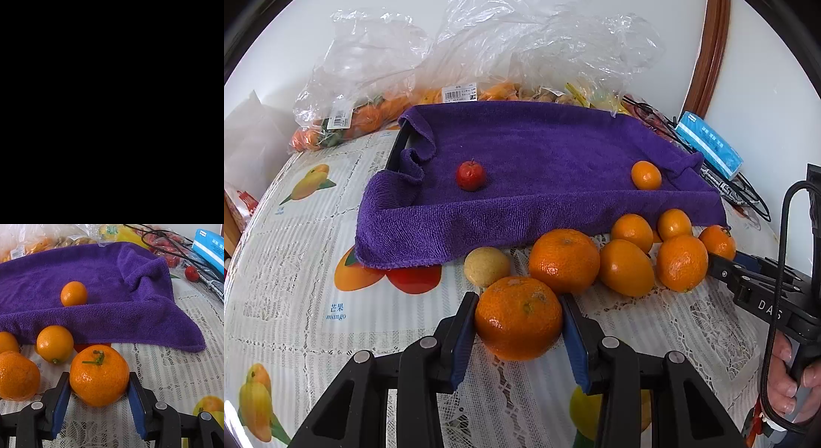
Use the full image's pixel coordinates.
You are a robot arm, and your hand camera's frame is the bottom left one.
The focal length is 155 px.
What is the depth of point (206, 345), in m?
0.14
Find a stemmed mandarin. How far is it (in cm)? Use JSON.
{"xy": [99, 375], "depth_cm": 9.6}
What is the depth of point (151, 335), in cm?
13.9
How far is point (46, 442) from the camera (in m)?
0.09
